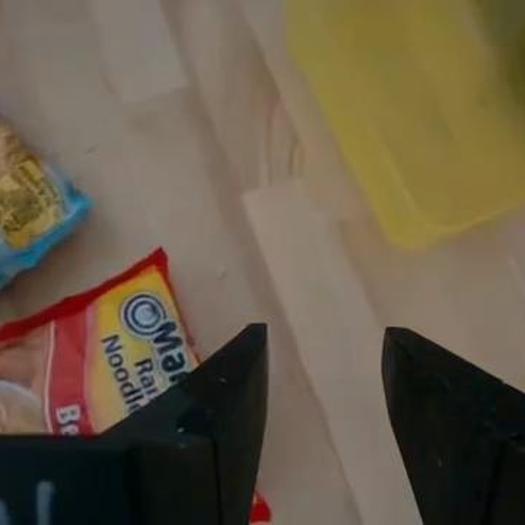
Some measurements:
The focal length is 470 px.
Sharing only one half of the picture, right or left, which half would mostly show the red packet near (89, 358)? left
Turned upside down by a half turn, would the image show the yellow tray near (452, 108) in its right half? no
